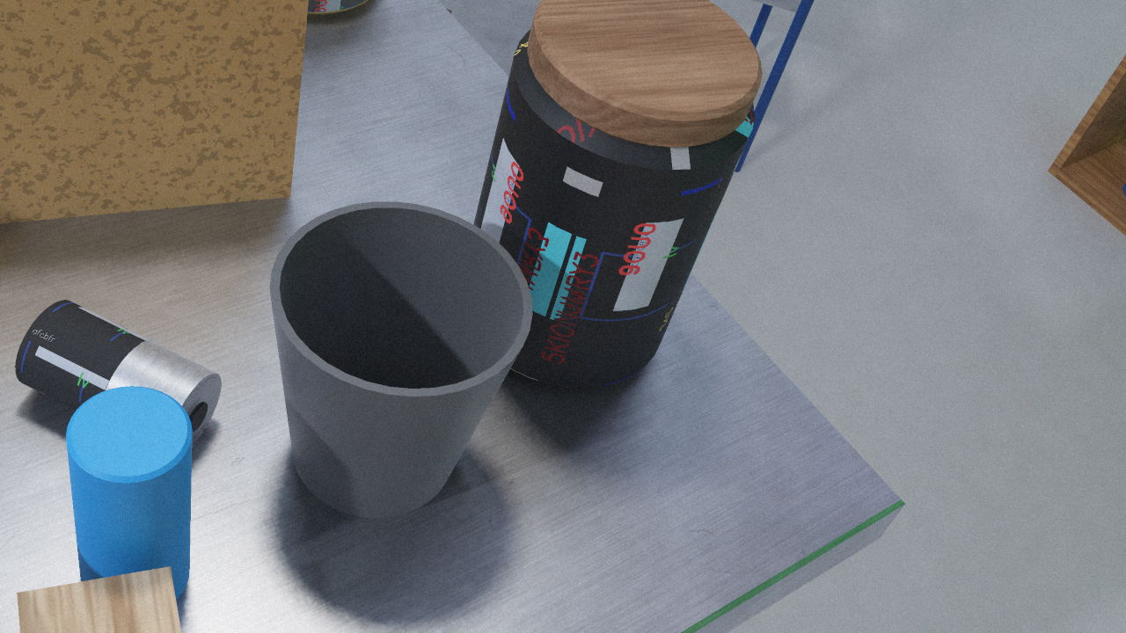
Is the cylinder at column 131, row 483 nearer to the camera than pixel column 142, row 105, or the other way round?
cylinder at column 131, row 483
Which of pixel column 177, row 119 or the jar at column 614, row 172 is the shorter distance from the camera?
jar at column 614, row 172
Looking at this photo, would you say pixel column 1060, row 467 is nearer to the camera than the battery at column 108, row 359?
No.
